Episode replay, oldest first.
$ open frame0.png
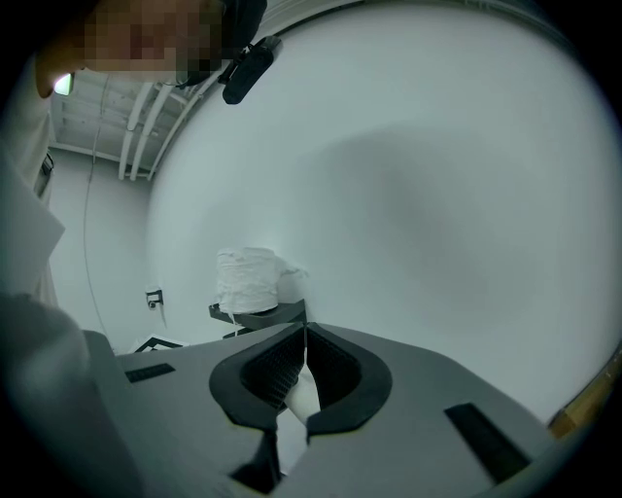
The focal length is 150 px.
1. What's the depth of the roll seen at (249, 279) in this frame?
about 20.6 centimetres
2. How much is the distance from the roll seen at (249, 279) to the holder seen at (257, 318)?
about 5.7 centimetres
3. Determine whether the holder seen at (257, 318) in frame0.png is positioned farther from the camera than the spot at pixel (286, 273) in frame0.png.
no
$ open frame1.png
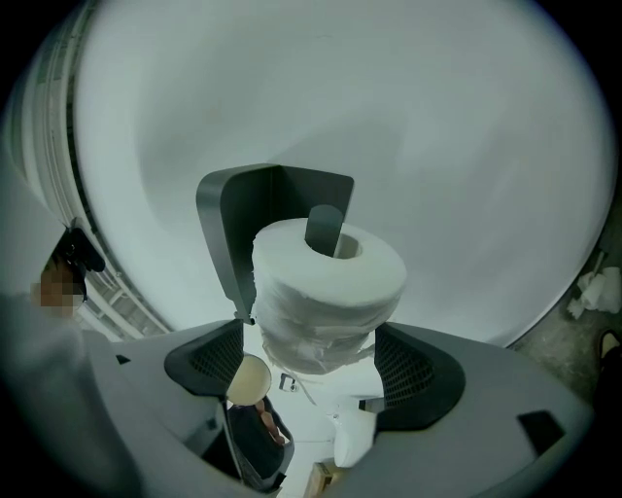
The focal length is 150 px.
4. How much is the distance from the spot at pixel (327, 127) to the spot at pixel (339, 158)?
about 2.9 centimetres
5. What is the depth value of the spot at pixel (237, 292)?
about 12.2 centimetres
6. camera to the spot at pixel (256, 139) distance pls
about 12.0 centimetres
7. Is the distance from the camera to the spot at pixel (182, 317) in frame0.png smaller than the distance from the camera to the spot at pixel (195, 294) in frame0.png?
no
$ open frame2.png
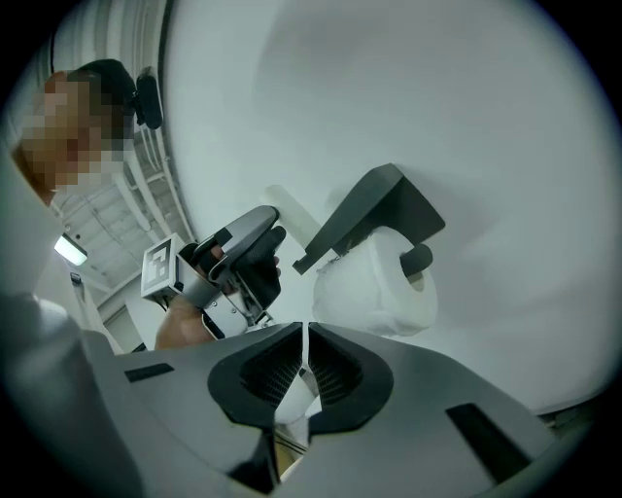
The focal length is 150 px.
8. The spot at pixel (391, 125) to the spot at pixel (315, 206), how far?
about 15.8 centimetres
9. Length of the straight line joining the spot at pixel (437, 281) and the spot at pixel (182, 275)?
about 31.4 centimetres
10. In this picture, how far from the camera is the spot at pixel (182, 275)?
about 11.9 centimetres
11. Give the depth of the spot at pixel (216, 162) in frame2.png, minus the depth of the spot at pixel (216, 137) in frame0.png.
-6.4 centimetres
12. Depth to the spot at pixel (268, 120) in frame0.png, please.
about 31.5 centimetres
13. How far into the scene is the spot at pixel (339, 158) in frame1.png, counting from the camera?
about 11.8 centimetres
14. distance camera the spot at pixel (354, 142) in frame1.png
about 10.8 centimetres
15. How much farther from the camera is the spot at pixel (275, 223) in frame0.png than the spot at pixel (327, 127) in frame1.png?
17.5 centimetres
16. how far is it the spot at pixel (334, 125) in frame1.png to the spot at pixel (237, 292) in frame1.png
about 16.9 centimetres
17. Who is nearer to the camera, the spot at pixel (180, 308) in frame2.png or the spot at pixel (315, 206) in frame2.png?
the spot at pixel (180, 308) in frame2.png
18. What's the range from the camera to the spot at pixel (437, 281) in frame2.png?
about 16.7 centimetres
